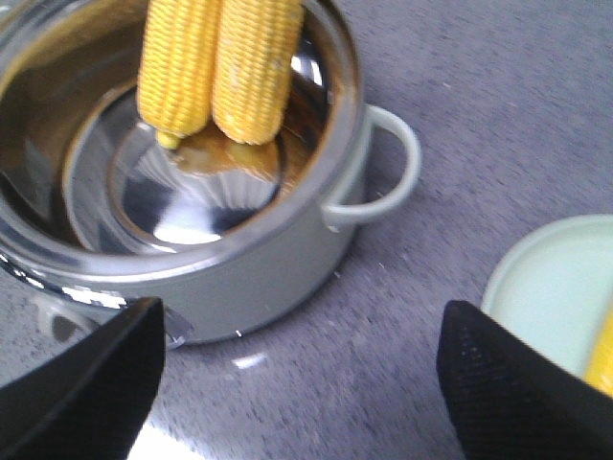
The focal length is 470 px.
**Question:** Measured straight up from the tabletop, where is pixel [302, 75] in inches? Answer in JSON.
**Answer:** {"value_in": 4.2}

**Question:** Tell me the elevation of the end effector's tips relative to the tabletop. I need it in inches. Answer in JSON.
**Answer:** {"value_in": 8.5}

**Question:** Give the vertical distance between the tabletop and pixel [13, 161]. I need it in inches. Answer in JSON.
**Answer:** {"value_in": 4.5}

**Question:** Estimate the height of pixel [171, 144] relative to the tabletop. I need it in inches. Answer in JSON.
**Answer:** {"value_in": 2.6}

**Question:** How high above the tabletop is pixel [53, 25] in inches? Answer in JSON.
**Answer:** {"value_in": 5.0}

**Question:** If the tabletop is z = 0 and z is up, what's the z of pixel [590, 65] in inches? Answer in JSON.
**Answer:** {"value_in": 0.0}

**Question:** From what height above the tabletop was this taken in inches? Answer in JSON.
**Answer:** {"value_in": 13.3}

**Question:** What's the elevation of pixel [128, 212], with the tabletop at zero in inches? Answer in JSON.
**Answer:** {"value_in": 1.8}

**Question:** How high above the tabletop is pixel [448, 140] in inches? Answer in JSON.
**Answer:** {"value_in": 0.0}

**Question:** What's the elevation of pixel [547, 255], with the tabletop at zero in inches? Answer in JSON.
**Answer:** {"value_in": 0.8}

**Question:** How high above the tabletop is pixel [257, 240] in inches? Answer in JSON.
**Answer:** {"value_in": 5.2}

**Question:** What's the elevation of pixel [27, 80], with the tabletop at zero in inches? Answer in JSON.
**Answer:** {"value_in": 4.7}

